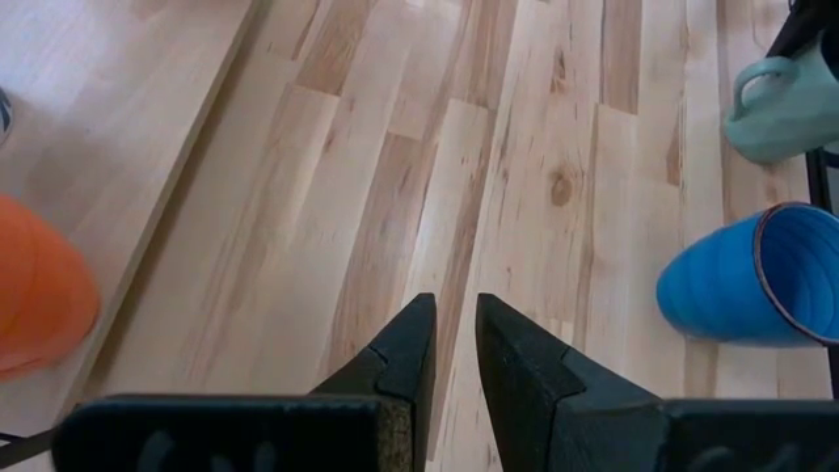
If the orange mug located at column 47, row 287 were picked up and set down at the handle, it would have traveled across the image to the right.
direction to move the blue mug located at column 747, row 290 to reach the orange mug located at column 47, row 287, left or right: left
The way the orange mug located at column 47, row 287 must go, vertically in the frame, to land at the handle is up.
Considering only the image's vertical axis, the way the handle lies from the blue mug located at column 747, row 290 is up.
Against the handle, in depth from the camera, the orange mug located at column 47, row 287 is closer.
